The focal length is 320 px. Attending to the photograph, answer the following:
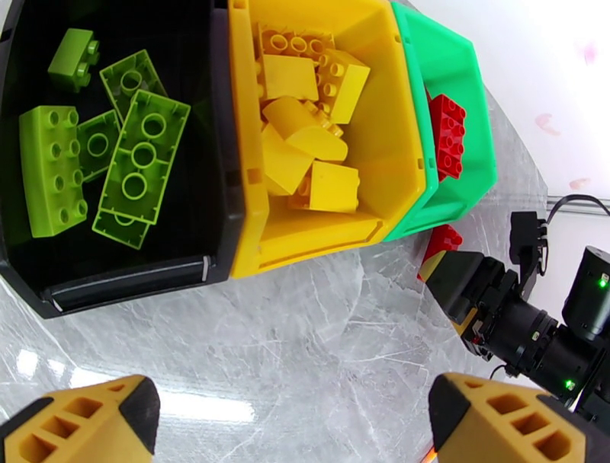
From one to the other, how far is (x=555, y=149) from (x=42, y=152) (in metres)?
0.69

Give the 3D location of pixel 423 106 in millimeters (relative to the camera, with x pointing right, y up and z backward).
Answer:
(85, 88, -188)

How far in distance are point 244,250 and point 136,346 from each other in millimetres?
111

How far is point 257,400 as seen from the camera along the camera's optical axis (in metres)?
0.24

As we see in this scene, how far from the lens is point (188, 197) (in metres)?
0.19

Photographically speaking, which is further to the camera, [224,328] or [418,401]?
[418,401]

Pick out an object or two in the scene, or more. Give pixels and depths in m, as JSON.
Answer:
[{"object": "yellow bin", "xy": [396, 114], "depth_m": 0.191}, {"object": "green bin", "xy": [466, 84], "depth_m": 0.246}, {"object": "black bin", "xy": [220, 138], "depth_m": 0.129}]

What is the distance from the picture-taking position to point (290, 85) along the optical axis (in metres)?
0.19

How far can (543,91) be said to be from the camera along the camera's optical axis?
316mm

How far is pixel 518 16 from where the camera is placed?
221mm

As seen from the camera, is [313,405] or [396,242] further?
[396,242]

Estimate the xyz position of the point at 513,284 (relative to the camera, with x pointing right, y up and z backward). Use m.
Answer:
(0.183, -0.038, -0.220)

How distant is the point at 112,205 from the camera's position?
0.452 ft

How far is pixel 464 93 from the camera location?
0.822 ft

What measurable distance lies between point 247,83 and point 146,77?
79 millimetres

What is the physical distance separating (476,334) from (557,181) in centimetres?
55.1

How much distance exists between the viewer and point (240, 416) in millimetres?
231
